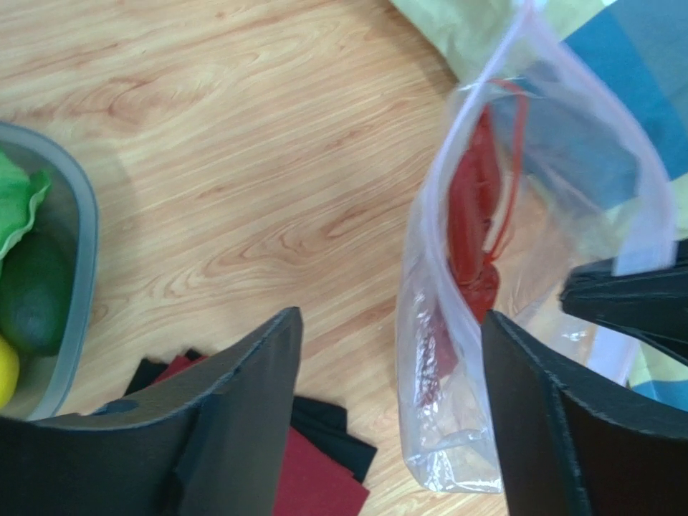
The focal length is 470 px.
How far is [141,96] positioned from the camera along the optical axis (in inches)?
18.32

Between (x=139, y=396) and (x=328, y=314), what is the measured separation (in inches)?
15.06

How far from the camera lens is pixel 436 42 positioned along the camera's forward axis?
0.461 m

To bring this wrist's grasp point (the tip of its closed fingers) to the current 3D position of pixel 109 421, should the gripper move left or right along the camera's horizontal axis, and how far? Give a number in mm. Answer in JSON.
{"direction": "left", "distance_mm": 47}

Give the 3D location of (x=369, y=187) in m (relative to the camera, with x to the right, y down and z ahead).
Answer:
(0.028, -0.073, 0.484)

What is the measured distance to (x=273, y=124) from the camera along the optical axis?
1.570ft

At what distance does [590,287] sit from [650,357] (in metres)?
0.388

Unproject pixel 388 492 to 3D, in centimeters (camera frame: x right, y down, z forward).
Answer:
(4.4, 23.0, 45.0)

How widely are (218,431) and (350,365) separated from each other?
38.8 cm

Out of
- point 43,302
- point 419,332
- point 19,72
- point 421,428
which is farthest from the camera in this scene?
point 19,72

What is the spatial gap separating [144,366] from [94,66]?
0.284 metres

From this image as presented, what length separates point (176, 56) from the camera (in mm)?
474

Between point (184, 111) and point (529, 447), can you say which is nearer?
point (529, 447)

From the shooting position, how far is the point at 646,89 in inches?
14.66

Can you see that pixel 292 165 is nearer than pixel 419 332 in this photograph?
No

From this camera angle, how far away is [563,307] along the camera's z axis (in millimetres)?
159

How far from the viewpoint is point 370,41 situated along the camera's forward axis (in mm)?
503

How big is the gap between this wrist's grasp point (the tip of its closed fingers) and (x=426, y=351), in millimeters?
36

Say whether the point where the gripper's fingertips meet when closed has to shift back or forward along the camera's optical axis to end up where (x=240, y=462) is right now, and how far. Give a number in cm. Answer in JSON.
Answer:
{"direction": "back", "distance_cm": 5.5}

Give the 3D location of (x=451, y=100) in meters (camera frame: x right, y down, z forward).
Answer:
(0.119, -0.174, 0.506)

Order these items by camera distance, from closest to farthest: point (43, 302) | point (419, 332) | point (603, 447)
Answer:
point (603, 447)
point (419, 332)
point (43, 302)

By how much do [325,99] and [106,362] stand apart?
32.5cm

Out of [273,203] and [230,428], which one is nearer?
[230,428]

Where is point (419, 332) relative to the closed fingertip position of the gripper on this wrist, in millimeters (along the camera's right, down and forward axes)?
(13, 7, 25)

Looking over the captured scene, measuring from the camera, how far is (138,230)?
0.451m

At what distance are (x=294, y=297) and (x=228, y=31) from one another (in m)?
0.276

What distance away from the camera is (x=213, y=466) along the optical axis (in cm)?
8.0
